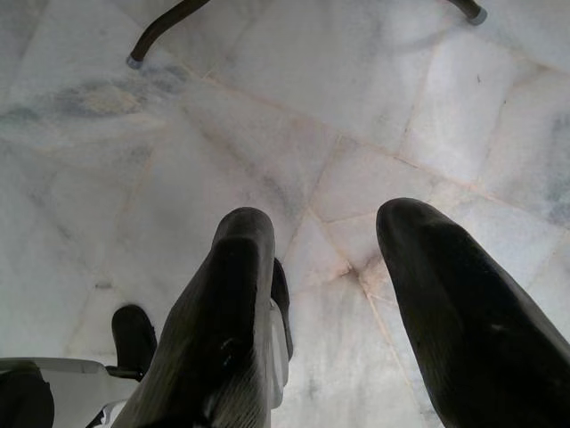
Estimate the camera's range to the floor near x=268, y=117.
Around 66.6 cm
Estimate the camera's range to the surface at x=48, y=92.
Around 70.0 cm
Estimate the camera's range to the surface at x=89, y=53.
Around 69.6 cm
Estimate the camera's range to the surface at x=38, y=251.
Around 68.3 cm
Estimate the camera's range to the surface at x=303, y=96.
Around 66.3 cm
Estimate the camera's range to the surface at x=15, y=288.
Around 68.1 cm
